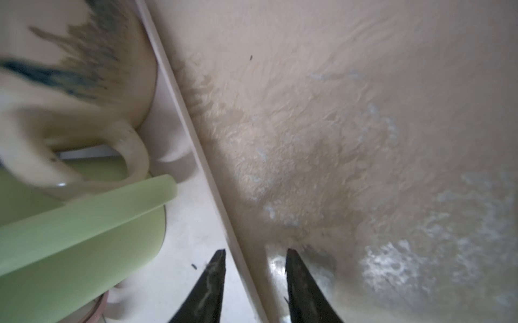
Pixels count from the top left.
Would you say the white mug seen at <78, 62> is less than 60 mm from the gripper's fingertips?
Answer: no
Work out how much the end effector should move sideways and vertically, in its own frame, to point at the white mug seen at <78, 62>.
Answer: left 76 mm / up 87 mm
